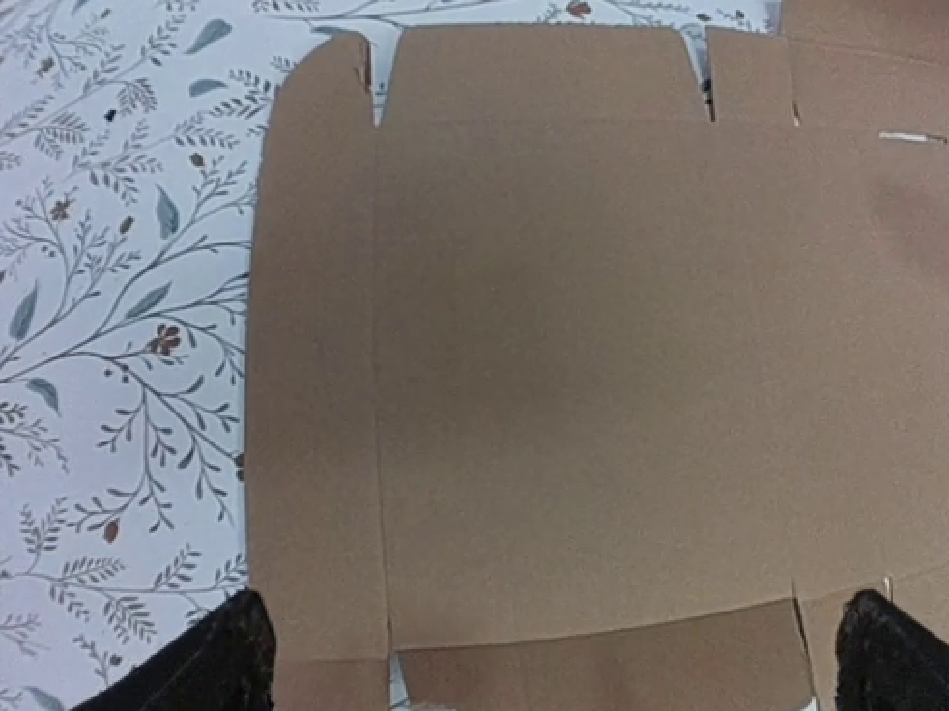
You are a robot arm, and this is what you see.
### The cardboard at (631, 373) — depth?
30.1 cm.

### On which side, left or right, of the fingers is the cardboard?
Right.

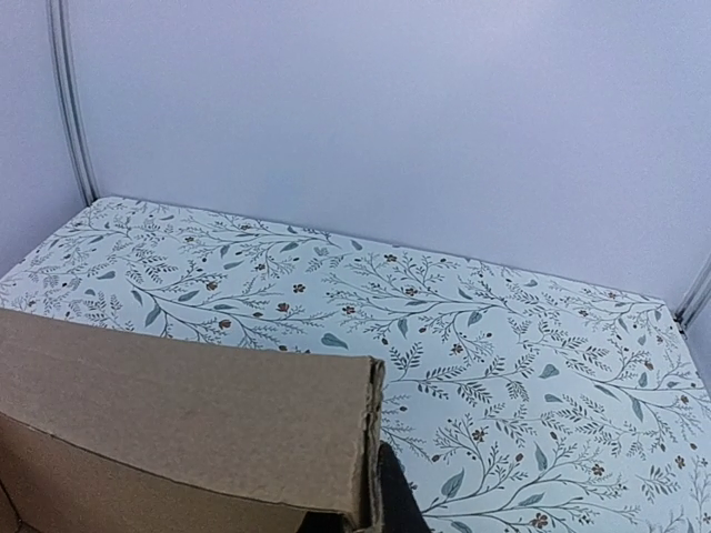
### The cardboard at (131, 432) — depth?
6.6 cm.

### On which side, left or right, of the fingers is the cardboard at (131, 432)?
Left.

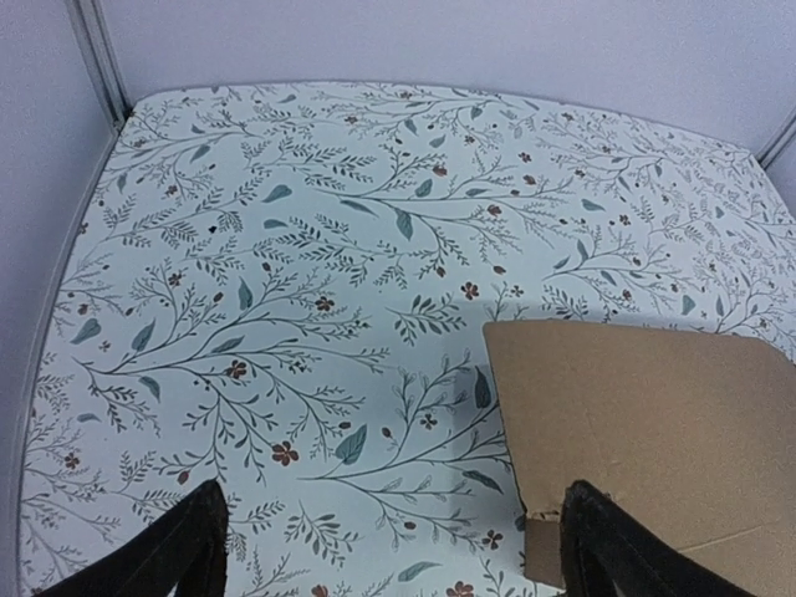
### The cardboard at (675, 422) — depth?
22.6 cm.

### On which side, left or right, of the fingers is the cardboard?
Right.

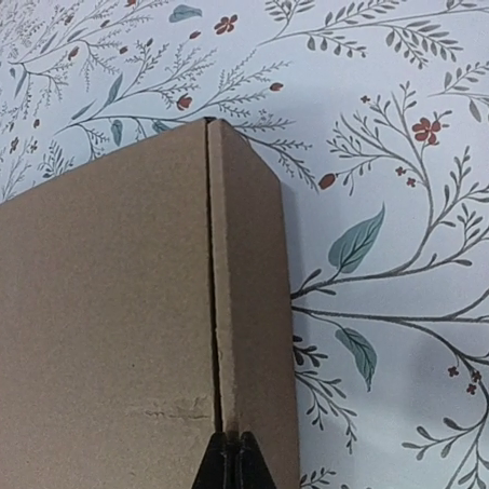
### The cardboard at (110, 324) — depth?
12.0 cm.

### On which side, left or right, of the fingers is the cardboard?
Left.

